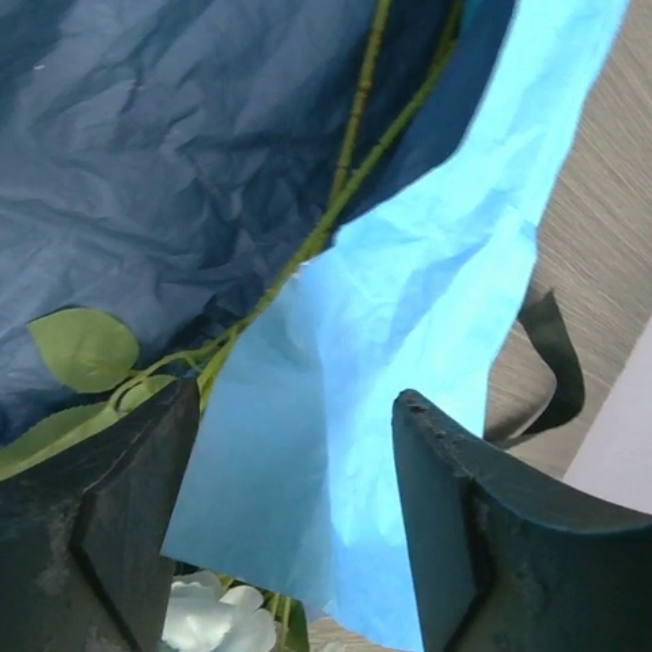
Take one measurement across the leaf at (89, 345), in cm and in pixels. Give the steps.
Real span ≈ 3.4 cm
Endpoints: (46, 367), (126, 327)
Span in the image = √((126 − 46)² + (367 − 327)²) = 89 px
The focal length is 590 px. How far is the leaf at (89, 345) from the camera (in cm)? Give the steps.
Depth = focal length × real span ÷ span in the image = 590 × 3.4 ÷ 89 = 22.5 cm
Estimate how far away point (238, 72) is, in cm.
22.2
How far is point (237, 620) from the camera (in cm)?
20.8
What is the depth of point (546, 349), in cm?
41.3
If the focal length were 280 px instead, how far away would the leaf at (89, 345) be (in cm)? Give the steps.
Depth = focal length × real span ÷ span in the image = 280 × 3.4 ÷ 89 = 10.7 cm
